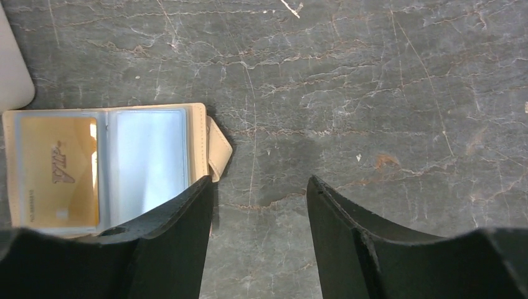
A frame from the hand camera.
Operator: I'd like to know the width of the gold card.
Robot: The gold card: about 5.5 cm.
Operator: So how far is the gold card near (x=57, y=149) from the beige card holder near (x=210, y=147)?
Robot: approx 11.8 cm
Operator: Longest visible extent of the gold card?
Robot: 8.5 cm.
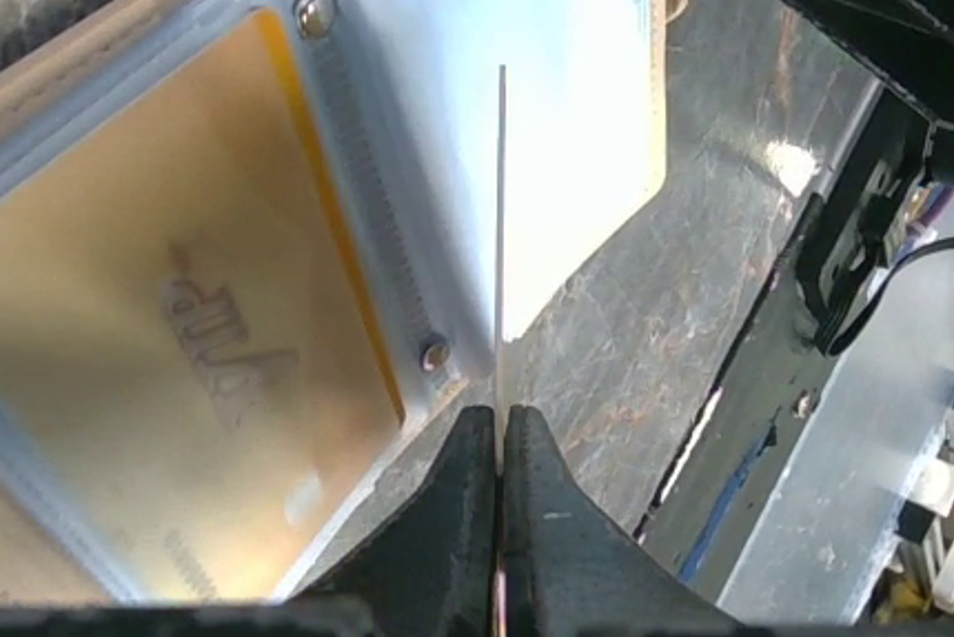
Operator: So how far is the gold card near (x=140, y=296) from the beige card holder near (x=271, y=396)?
Robot: approx 3.2 cm
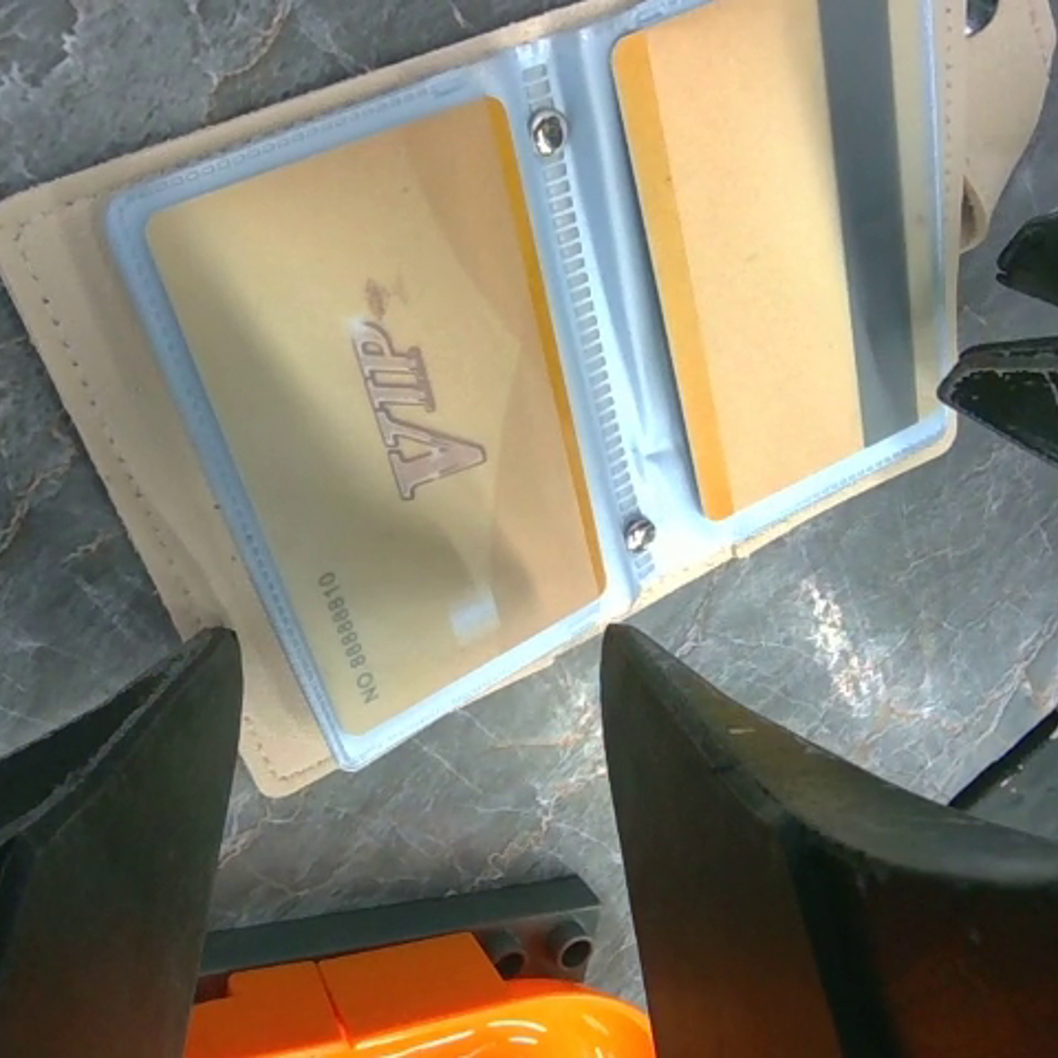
Operator: So how far is the beige card holder near (x=417, y=457) from the gold card near (x=353, y=281)?
Robot: approx 3.0 cm
